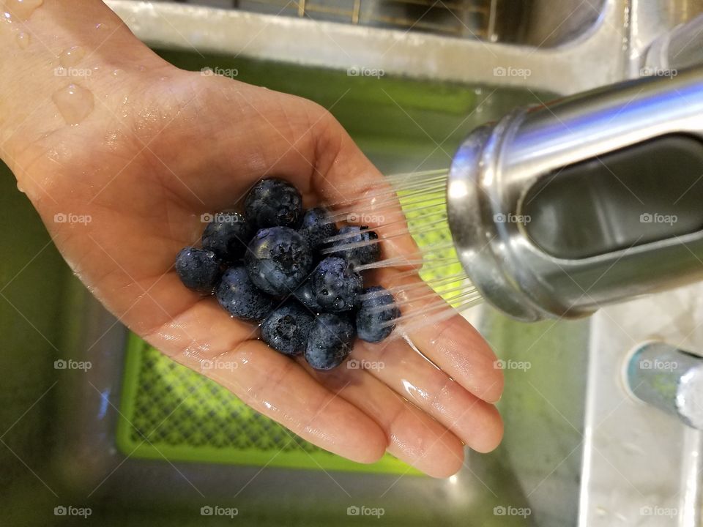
Find the depth of the water droplet on skin at 74,103. [centimetres]
22.1
Find the depth of the handful of blueberries at 292,274. [centimetres]
20.9
Find the depth of the blueberry at 278,260. [centimetres]
20.8
